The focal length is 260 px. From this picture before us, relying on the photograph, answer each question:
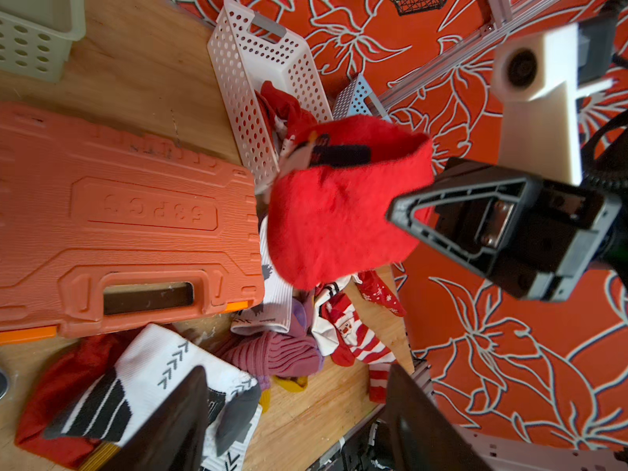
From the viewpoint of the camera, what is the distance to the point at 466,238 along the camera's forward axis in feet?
0.58

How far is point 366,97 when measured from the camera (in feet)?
2.52

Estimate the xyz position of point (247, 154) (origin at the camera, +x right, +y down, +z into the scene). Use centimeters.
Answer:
(-11.2, -12.8, 42.9)

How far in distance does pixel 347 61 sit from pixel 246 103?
39.7cm

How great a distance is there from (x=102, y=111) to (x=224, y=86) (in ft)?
0.64

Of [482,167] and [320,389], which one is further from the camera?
[320,389]

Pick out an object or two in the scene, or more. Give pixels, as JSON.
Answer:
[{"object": "white basket", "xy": [252, 81]}]

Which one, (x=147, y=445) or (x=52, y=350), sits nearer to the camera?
(x=147, y=445)

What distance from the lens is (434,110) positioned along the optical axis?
768 mm

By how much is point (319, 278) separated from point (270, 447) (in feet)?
1.00

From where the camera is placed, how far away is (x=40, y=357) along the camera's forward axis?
0.726ft

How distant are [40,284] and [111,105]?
22.6 cm

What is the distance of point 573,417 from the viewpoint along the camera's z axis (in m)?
0.60

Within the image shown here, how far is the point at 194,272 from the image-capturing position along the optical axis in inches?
11.29

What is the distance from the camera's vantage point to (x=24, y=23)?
0.663 ft

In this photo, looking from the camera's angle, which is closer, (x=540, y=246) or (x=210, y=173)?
(x=540, y=246)

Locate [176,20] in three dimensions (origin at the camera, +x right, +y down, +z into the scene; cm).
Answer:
(-22.9, -33.4, 41.3)

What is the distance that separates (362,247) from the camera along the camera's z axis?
0.598ft
